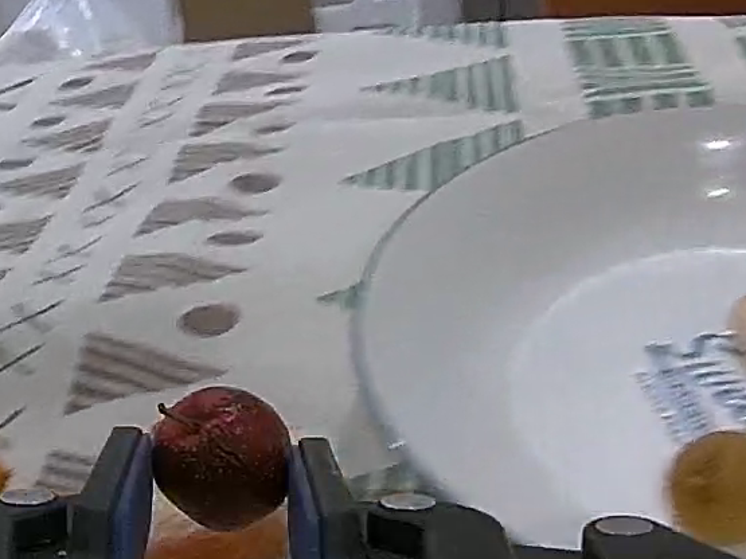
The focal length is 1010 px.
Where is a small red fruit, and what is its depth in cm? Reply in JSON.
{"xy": [217, 446], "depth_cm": 13.5}
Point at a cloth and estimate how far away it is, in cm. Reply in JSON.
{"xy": [23, 258], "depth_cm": 38.0}
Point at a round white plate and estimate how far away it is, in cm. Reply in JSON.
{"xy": [546, 307], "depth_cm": 28.5}
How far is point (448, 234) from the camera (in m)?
0.288
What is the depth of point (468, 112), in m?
0.417
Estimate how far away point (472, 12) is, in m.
1.692
